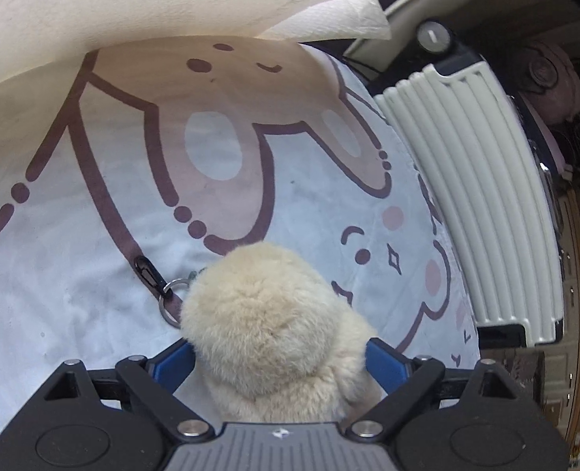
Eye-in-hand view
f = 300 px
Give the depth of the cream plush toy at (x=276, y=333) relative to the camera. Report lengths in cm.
Estimated at 12 cm.
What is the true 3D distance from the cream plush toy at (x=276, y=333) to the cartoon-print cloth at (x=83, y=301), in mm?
They're about 110 mm apart.
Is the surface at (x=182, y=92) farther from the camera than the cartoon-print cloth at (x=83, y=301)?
yes
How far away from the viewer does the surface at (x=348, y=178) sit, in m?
That's 0.30 m.
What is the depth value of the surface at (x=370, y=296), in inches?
11 in, roughly.
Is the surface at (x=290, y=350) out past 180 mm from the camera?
no
